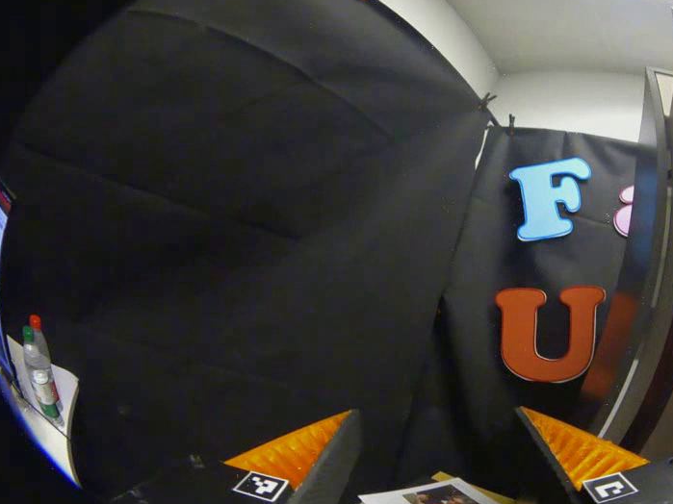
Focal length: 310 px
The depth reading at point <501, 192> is 90.4 cm.
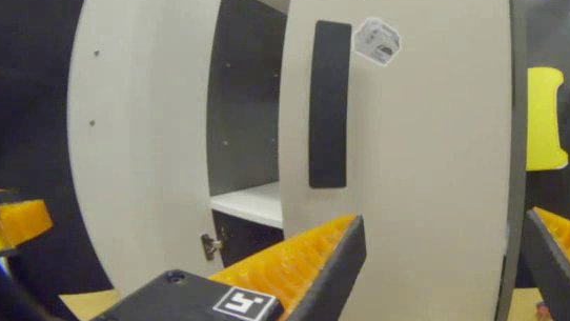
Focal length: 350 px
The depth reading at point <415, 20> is 29.9 cm.
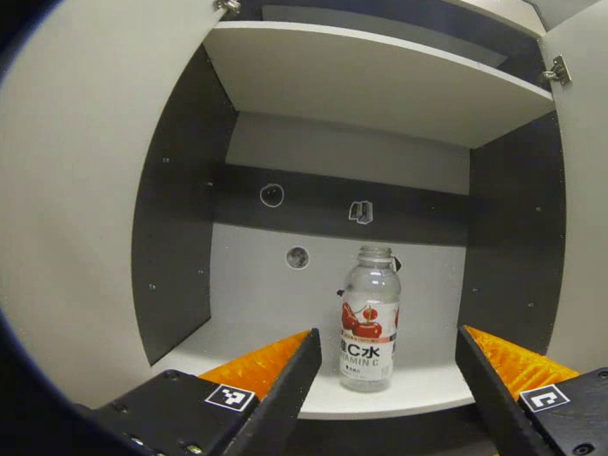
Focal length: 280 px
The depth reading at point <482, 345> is 10.6 cm.
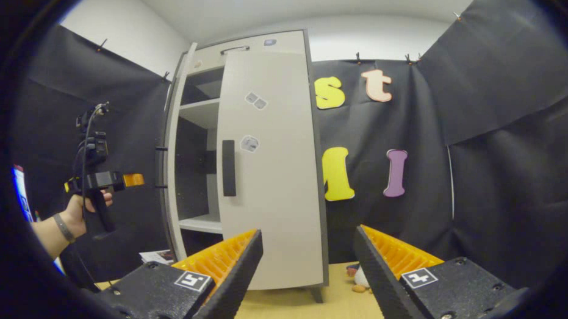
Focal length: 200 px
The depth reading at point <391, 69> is 105.1 cm.
